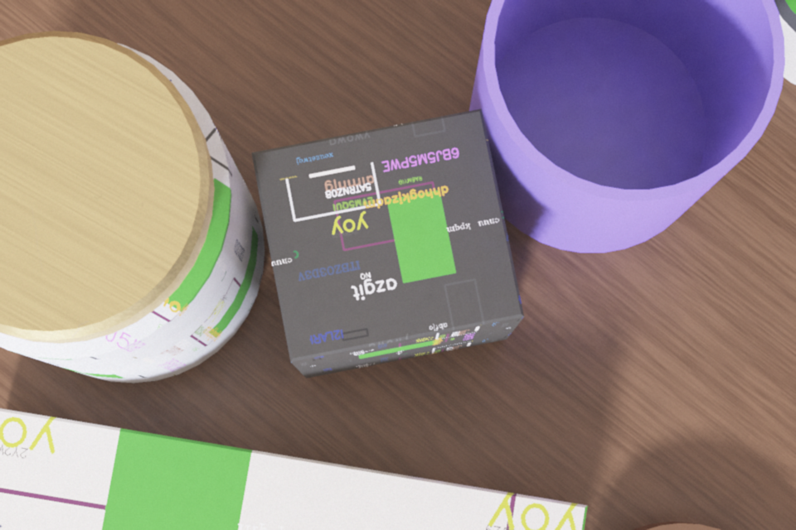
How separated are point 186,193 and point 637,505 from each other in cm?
20.3

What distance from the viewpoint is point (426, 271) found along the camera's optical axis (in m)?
0.47

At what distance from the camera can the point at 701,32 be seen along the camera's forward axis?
20.55 inches

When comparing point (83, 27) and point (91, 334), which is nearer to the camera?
point (91, 334)

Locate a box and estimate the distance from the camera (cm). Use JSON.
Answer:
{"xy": [388, 243], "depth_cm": 47.3}

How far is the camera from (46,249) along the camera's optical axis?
41.6 cm

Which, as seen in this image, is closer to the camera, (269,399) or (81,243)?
(81,243)

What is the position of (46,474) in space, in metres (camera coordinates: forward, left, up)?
(0.509, 0.104, -0.062)

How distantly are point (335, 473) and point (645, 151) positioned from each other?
14.7 centimetres

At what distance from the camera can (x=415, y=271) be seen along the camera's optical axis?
1.549 feet

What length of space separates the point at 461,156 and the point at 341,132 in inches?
3.63

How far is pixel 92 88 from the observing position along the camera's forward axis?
421mm

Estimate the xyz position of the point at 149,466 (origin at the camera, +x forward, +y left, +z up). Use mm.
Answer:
(509, 74, -60)

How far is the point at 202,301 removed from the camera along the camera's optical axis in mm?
452

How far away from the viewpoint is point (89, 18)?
0.56 meters

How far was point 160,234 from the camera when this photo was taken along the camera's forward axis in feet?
1.37

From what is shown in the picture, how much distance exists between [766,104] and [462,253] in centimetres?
9.1

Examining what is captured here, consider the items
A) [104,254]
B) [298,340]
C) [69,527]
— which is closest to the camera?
[104,254]
